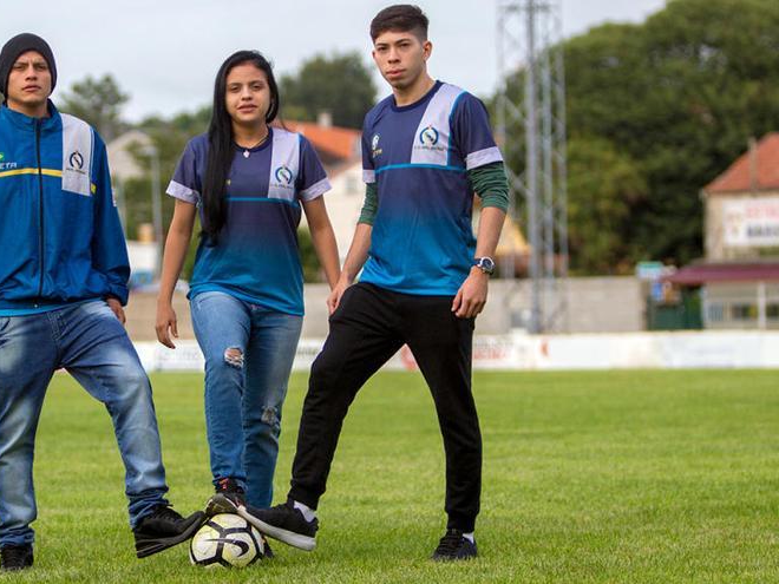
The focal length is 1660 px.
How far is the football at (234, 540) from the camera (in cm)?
691.8
